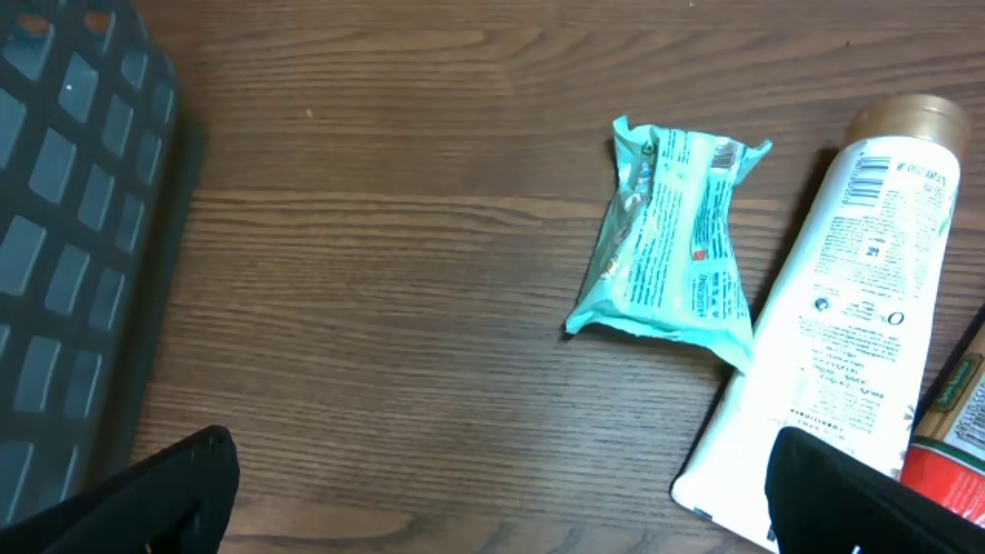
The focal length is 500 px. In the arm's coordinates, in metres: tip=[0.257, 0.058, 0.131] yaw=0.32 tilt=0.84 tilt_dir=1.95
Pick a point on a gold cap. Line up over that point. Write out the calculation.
Gold cap: at (921, 116)
Where the gripper would land: (511, 469)
Error right in the image ~ 0.185 m
Error up in the image ~ 0.148 m
Image right, in the arm's axes = (cos(yaw), sin(yaw)) = (cos(0.32), sin(0.32)) = (0.949, 0.315)
Image up, in the arm's axes = (-sin(yaw), cos(yaw)) = (-0.315, 0.949)
Move = error right * image right + error up * image up = 0.185 * (0.949, 0.315) + 0.148 * (-0.315, 0.949) = (0.129, 0.199) m
Goal = tip + move = (0.257, 0.058) + (0.129, 0.199) = (0.386, 0.257) m
Length of the move = sqrt(0.129**2 + 0.199**2) = 0.237 m
Lined up to begin with (within 0.02 m)? 0.237 >= 0.02, so no
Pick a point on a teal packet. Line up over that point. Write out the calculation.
Teal packet: at (662, 290)
Where the gripper would land: (511, 469)
Error right in the image ~ 0.067 m
Error up in the image ~ 0.075 m
Image right, in the arm's axes = (cos(yaw), sin(yaw)) = (cos(0.32), sin(0.32)) = (0.949, 0.315)
Image up, in the arm's axes = (-sin(yaw), cos(yaw)) = (-0.315, 0.949)
Move = error right * image right + error up * image up = 0.067 * (0.949, 0.315) + 0.075 * (-0.315, 0.949) = (0.040, 0.092) m
Goal = tip + move = (0.257, 0.058) + (0.040, 0.092) = (0.297, 0.150) m
Length of the move = sqrt(0.040**2 + 0.092**2) = 0.100 m
Lined up to begin with (within 0.02 m)? 0.100 >= 0.02, so no
